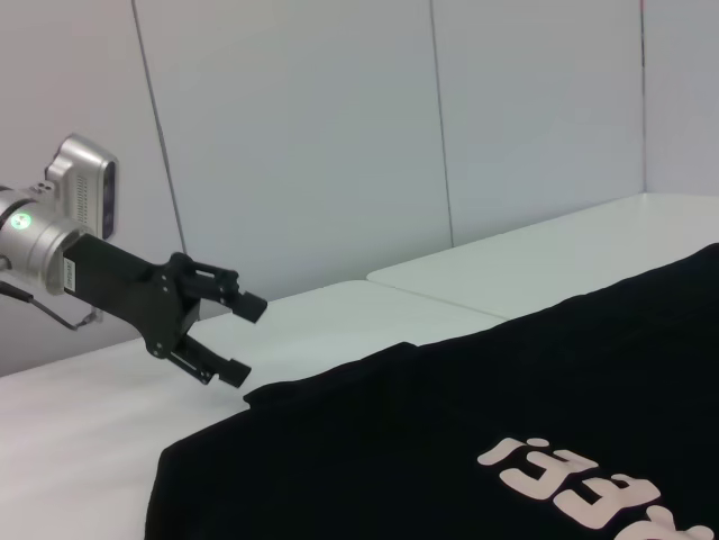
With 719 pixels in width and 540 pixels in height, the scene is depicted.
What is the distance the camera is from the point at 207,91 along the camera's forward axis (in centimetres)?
81.3

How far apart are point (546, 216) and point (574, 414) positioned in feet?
2.231

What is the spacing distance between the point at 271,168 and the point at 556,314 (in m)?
0.415

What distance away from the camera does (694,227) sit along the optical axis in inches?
35.68

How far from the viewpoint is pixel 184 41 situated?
2.597ft

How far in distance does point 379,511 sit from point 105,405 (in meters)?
0.315

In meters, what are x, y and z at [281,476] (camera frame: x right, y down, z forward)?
(-0.051, 0.124, 0.415)

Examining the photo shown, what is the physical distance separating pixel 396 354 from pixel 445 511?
21.0 centimetres

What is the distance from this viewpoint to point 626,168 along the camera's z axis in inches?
44.90

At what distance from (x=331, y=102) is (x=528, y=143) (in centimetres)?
33.3

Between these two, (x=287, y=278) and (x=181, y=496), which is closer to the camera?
(x=181, y=496)

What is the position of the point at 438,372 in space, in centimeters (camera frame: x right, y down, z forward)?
(5.5, 7.7, 51.6)

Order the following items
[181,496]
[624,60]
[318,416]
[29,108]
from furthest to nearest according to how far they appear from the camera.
[624,60]
[29,108]
[318,416]
[181,496]

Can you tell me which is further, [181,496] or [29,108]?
[29,108]

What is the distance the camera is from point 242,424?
0.479m

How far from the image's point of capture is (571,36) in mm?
1037

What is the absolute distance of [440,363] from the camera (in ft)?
1.742

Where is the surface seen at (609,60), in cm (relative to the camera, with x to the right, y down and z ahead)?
(38.2, -33.1, 107.7)

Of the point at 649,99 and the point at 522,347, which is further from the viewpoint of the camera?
the point at 649,99

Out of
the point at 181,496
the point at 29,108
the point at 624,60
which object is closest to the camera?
the point at 181,496

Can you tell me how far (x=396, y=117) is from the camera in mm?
934

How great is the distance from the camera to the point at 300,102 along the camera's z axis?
34.15 inches

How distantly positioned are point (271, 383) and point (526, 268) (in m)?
0.386
